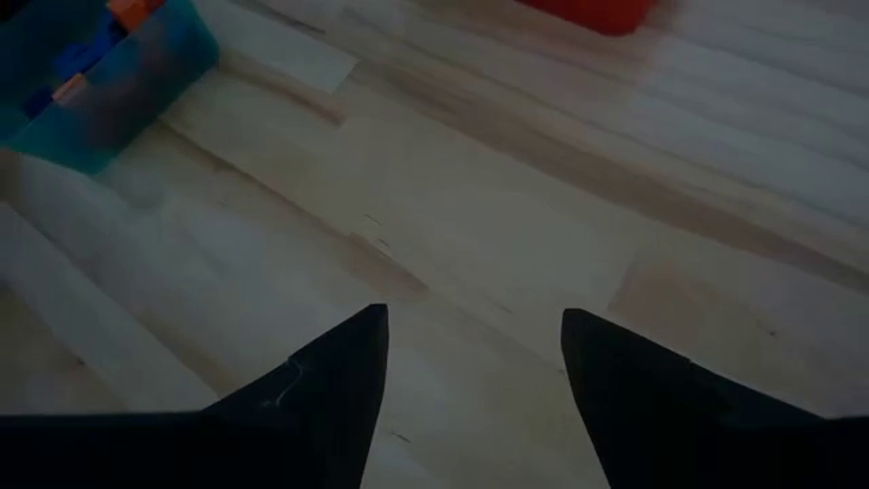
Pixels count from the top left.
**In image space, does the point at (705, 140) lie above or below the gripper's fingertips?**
above

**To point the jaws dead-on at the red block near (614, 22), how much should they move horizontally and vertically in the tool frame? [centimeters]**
right by 12.0 cm, then up by 9.8 cm

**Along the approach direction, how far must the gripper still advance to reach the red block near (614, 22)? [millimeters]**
270 mm

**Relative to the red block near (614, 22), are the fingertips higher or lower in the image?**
lower

